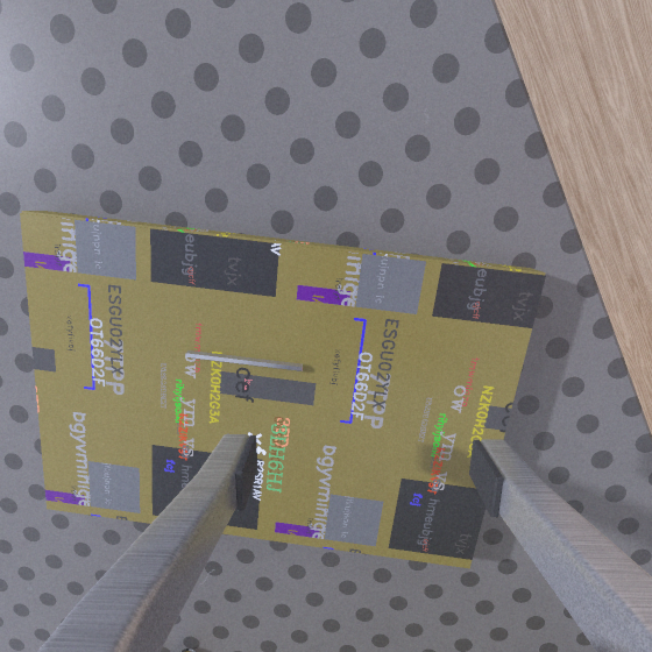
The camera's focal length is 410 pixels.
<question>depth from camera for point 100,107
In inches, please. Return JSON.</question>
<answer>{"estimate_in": 7}</answer>
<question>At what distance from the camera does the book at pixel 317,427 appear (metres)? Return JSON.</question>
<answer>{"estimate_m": 0.19}</answer>
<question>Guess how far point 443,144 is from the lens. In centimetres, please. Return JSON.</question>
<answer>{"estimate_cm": 17}</answer>
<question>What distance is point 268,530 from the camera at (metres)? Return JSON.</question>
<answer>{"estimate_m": 0.21}</answer>
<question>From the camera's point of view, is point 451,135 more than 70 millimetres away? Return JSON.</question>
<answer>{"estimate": true}</answer>
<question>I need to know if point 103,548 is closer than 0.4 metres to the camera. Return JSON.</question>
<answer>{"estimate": true}</answer>
